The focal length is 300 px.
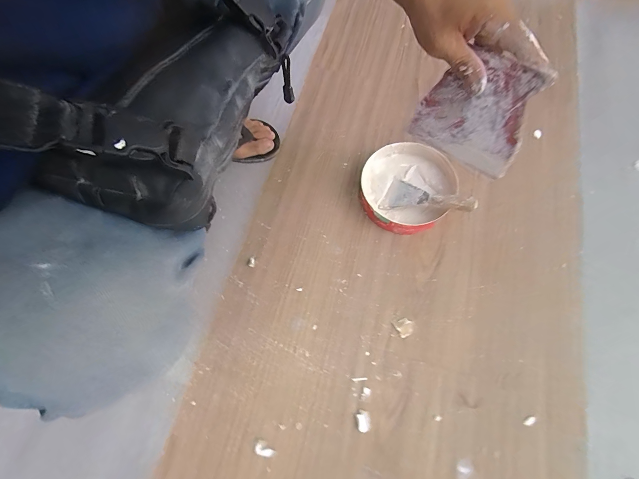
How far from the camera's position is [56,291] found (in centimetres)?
15.7

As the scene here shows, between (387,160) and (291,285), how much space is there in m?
0.323

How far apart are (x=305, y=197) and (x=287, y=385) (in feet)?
1.148

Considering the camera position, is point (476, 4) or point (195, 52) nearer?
point (195, 52)

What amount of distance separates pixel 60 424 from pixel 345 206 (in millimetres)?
594

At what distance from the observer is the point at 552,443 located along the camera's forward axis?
0.444 m

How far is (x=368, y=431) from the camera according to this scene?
0.460 meters

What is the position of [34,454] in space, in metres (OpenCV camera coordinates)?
(-0.437, 0.331, 0.464)

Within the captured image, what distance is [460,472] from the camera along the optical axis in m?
0.438

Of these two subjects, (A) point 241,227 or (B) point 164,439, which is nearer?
(B) point 164,439

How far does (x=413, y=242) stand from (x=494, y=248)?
15.4 centimetres

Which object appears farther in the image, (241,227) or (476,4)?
(241,227)

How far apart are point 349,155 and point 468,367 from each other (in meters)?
0.457

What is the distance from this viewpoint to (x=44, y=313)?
15.5 cm

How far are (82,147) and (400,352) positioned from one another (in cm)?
49.0

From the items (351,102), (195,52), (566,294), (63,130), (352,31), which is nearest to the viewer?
(63,130)

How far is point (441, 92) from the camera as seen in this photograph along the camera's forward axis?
35.7 centimetres

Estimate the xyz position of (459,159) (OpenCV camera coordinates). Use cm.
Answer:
(17.2, -9.8, 37.1)

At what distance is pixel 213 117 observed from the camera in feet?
0.766

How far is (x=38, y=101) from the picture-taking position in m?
0.164

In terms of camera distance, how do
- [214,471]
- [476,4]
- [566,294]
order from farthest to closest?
1. [566,294]
2. [214,471]
3. [476,4]

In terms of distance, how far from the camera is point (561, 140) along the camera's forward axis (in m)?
0.647

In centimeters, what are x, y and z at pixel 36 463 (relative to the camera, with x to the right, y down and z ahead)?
(-43.2, 34.3, 46.2)
